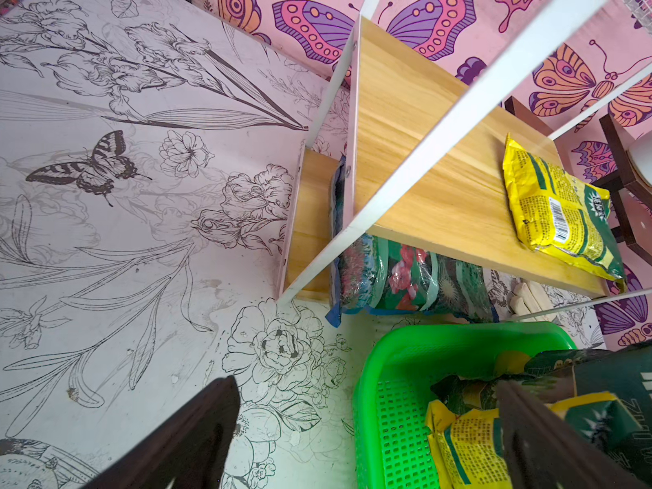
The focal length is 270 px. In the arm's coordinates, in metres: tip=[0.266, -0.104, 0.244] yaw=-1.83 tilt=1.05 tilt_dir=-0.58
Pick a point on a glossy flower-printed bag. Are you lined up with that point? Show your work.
Glossy flower-printed bag: at (404, 279)
Going straight down, the gripper lands at: (252, 398)
Error right in the image ≈ 0.114 m
Error up in the image ≈ 0.104 m
Image right, in the arm's axes = (cos(yaw), sin(yaw)) = (cos(-1.83), sin(-1.83)) = (-0.256, -0.967)
Image up, in the arm's axes = (-sin(yaw), cos(yaw)) = (0.967, -0.256)
Move = error right × image right + error up × image up = 0.114 × (-0.256, -0.967) + 0.104 × (0.967, -0.256) = (0.071, -0.137) m
Target = tip + move = (0.266, -0.104) + (0.071, -0.137) = (0.337, -0.241) m
Distance to move = √(0.071² + (-0.137)²) = 0.154 m
Lined up (within 0.02 m)? 0.154 ≥ 0.02, so no
